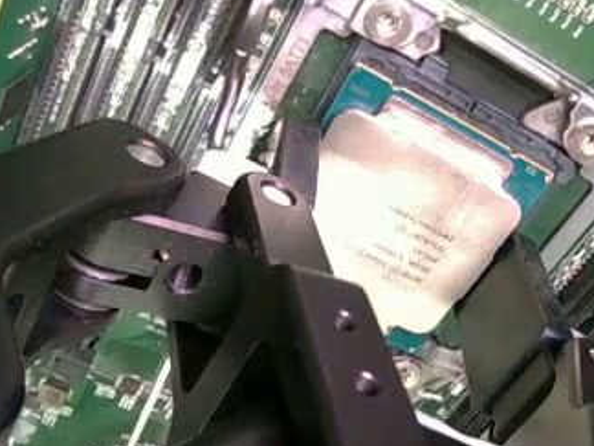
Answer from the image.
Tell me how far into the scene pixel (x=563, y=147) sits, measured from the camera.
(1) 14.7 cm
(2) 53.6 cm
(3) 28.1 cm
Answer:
1
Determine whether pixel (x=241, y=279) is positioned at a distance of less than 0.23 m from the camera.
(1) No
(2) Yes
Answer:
2
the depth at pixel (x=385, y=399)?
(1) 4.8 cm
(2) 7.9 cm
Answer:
2
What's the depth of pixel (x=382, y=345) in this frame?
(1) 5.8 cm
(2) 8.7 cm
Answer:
2
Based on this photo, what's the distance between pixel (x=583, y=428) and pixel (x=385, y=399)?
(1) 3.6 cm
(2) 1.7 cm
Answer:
1
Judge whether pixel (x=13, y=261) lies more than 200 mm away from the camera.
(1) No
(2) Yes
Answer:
1
